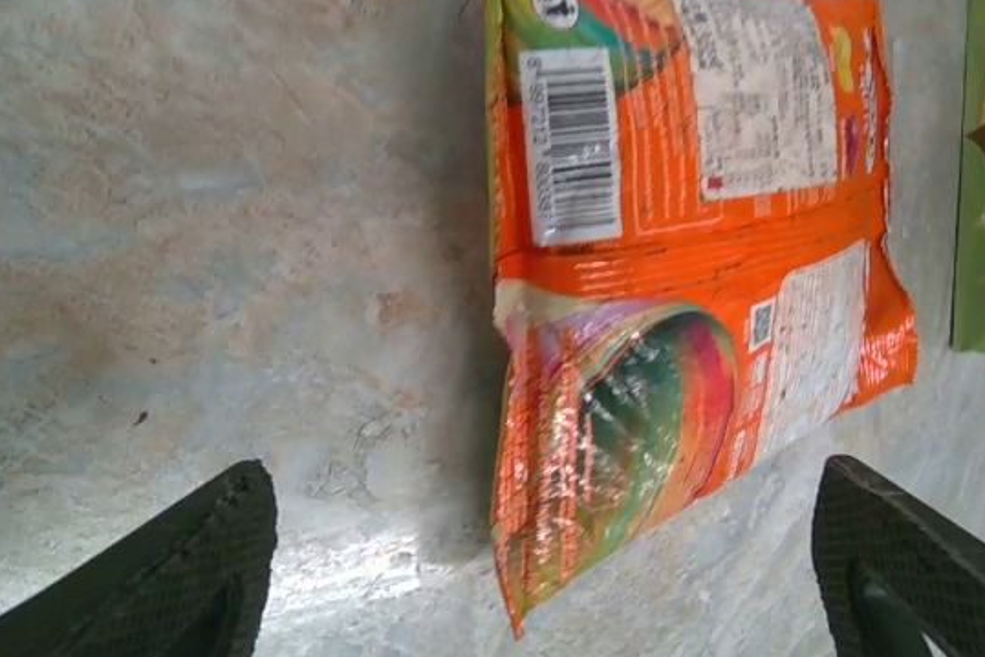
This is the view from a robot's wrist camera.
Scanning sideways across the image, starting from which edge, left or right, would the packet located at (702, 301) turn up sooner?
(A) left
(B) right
B

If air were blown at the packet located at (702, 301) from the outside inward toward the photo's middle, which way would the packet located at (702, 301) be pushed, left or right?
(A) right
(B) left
B

